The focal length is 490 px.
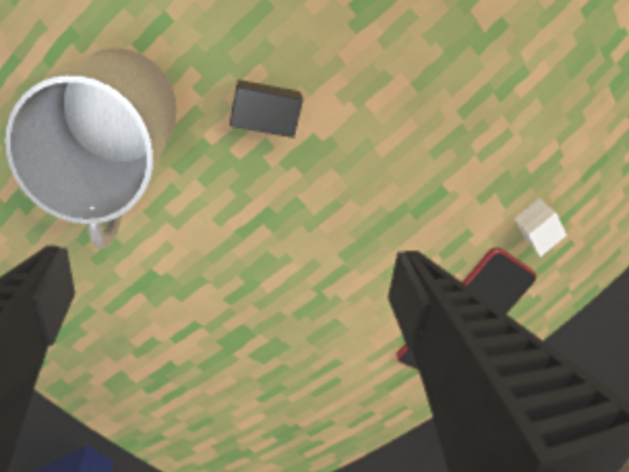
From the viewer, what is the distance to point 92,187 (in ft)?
0.977

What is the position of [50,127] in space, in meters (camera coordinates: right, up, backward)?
(-0.177, 0.069, -0.292)

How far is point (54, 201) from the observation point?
0.265 meters

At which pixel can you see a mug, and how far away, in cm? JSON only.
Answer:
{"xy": [92, 137], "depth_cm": 32.8}

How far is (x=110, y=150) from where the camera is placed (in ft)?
1.100

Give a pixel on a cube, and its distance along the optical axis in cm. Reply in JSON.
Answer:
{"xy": [541, 226], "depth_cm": 38.8}

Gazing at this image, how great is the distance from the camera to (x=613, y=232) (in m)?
0.445

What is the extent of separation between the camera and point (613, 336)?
1.816 meters

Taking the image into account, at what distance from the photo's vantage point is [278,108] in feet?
1.037

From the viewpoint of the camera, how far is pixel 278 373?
0.471 meters

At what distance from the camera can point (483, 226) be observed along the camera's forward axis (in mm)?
414

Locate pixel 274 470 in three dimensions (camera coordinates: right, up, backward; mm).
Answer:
(-38, -289, -561)

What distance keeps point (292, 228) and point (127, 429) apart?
0.313 m

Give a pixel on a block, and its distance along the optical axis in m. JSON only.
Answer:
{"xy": [265, 108], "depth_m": 0.315}
